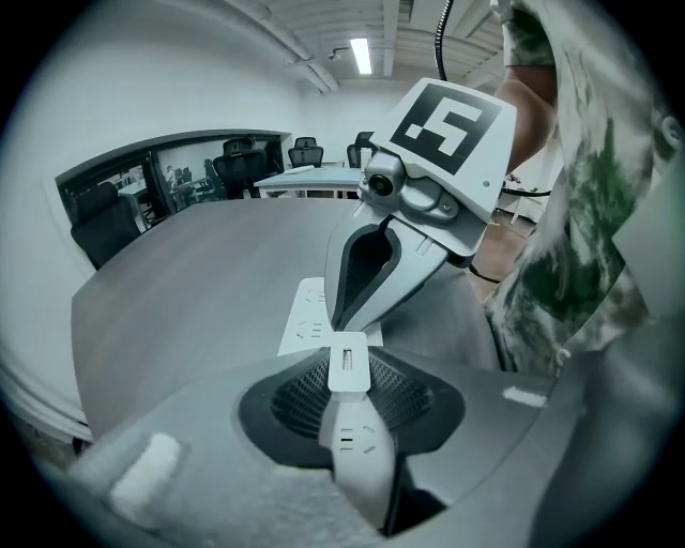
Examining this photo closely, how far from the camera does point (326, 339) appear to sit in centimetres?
13.3

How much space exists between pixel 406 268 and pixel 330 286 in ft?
0.218

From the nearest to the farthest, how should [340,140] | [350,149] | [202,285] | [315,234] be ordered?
[202,285] < [315,234] < [350,149] < [340,140]

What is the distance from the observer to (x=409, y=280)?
11.9 centimetres

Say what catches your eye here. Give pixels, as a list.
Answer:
- white charger (349,368)

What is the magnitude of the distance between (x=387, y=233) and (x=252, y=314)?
0.175 m

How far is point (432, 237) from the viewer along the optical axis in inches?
4.44

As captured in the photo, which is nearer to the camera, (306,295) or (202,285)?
(306,295)

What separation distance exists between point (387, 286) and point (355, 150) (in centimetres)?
166.0

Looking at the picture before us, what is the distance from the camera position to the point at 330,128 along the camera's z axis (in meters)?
2.667

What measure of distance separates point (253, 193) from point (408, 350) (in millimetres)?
1729

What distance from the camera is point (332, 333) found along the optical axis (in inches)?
5.46

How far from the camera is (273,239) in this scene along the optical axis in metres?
0.319

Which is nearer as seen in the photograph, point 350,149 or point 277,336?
point 277,336

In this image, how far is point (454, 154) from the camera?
0.266ft

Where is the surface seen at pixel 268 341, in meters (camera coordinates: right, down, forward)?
(-0.079, 0.073, 0.150)

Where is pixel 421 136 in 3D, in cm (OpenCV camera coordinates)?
(5.6, -9.9, 9.1)

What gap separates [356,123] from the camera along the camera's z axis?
2543mm
